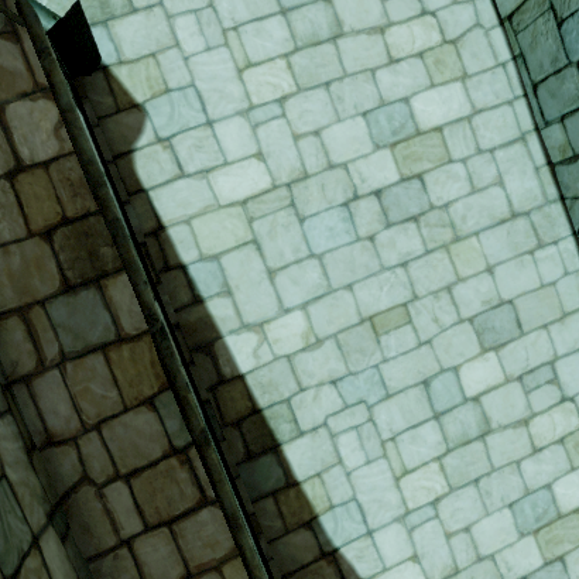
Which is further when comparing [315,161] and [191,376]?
[315,161]

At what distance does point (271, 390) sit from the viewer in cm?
370

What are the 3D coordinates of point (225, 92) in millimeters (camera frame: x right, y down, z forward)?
(-533, -1600, 3629)

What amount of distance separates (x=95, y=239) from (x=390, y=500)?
3.17 meters

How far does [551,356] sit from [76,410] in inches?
157

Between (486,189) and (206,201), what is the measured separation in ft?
8.07

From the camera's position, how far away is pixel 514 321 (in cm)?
417

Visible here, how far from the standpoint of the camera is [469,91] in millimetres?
4090

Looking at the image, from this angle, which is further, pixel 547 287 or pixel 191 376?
pixel 547 287

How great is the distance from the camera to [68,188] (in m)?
2.72

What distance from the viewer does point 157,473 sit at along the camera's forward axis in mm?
2828

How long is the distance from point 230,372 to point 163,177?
5.41ft

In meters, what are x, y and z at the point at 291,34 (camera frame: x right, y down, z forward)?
(0.00, -2.12, 3.75)

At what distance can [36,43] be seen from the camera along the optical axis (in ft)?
8.73

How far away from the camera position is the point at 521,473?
418 centimetres

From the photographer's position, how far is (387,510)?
3912mm

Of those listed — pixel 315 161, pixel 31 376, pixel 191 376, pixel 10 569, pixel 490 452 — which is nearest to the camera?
pixel 10 569

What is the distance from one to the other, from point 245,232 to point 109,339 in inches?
55.6

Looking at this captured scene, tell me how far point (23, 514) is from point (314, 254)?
264 centimetres

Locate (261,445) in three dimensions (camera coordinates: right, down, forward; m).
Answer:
(-0.24, 1.27, 3.68)

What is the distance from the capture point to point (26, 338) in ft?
8.74

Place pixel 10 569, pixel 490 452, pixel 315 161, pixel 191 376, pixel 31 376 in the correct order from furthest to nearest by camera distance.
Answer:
pixel 490 452, pixel 315 161, pixel 191 376, pixel 31 376, pixel 10 569
